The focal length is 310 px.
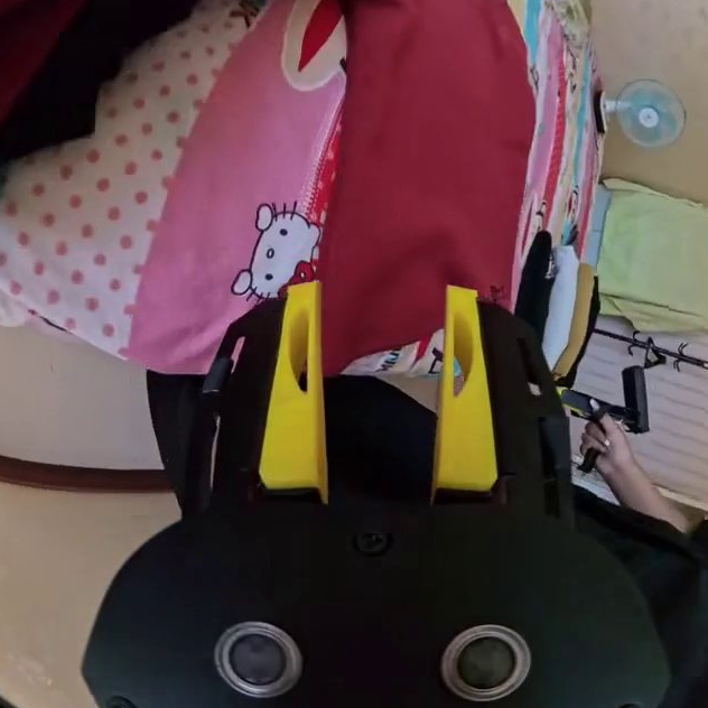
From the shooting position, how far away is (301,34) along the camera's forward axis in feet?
0.570

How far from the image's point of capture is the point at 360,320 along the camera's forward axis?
13.11 inches

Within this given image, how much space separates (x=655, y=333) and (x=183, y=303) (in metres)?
2.788

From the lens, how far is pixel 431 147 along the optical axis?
314mm

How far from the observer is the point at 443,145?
0.323 meters

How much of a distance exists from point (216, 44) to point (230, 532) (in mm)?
276

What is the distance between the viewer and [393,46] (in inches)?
8.83

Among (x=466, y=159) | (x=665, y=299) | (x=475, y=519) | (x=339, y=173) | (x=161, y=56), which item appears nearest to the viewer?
(x=475, y=519)

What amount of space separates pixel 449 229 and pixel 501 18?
1.382 feet

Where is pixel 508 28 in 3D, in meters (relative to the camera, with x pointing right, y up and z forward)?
(0.259, 0.554, 0.303)

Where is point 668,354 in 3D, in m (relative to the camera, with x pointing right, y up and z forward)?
(2.300, -0.140, 1.607)

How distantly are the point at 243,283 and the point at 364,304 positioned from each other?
132 mm

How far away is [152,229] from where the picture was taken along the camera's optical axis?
0.593ft

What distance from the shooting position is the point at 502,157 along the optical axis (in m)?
0.405

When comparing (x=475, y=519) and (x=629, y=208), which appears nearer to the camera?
(x=475, y=519)

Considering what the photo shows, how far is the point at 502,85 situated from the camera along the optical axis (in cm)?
34.4

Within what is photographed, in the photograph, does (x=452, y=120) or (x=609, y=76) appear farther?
(x=609, y=76)

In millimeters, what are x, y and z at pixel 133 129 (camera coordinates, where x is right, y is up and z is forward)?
(-150, 134, 142)

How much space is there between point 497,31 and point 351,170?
1.357ft

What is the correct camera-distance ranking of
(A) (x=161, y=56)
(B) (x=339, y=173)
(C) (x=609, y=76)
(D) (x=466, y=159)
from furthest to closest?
(C) (x=609, y=76), (D) (x=466, y=159), (B) (x=339, y=173), (A) (x=161, y=56)

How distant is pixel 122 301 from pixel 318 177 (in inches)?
7.41

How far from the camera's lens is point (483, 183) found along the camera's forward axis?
1.302 feet

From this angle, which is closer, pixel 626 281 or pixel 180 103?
pixel 180 103
